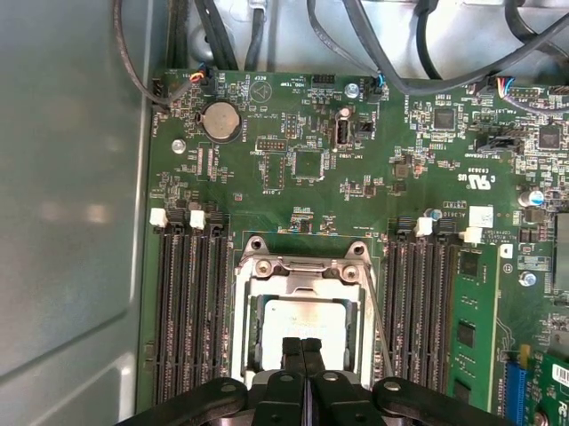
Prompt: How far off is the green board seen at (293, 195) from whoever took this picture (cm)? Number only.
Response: 19.5

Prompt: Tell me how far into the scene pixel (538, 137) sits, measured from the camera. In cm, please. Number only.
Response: 19.3

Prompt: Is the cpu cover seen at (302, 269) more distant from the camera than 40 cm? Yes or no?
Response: No

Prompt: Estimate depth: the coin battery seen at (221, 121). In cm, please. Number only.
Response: 19.0

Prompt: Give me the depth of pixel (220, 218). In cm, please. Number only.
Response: 18.3

